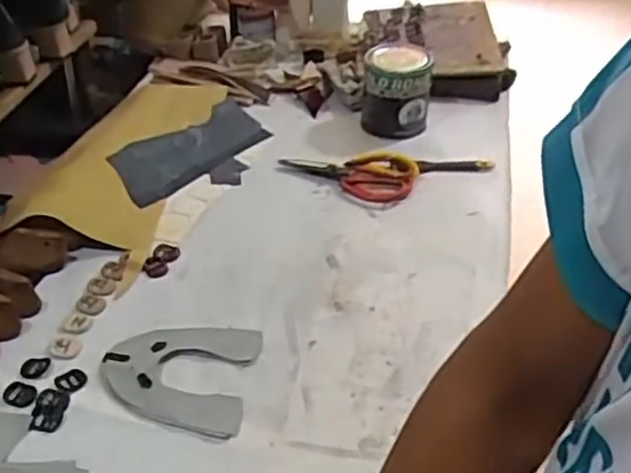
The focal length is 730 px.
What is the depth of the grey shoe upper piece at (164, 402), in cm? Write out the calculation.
Endpoints: (103, 357), (259, 356)
Actual span ≈ 17.4 cm
Apparent span = √((259 − 103)² + (357 − 356)²) = 156 px
Distance = focal length × actual span ÷ apparent span = 730 × 17.4 ÷ 156 = 81.4 cm
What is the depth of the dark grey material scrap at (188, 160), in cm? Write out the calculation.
Endpoints: (123, 185), (246, 112)
Actual span ≈ 23.1 cm
Apparent span = √((246 − 123)² + (185 − 112)²) = 143 px
Distance = focal length × actual span ÷ apparent span = 730 × 23.1 ÷ 143 = 117.9 cm
